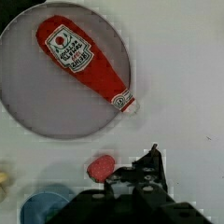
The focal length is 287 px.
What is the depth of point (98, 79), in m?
0.493
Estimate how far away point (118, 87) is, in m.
0.497
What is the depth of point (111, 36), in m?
0.523
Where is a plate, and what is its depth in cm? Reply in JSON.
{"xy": [30, 102], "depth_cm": 52.5}
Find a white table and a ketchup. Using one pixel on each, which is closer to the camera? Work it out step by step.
White table: at (222, 70), depth ≈ 54.0 cm
Ketchup: at (82, 63), depth ≈ 49.0 cm
Depths: 49.0 < 54.0
Closer to the camera: ketchup
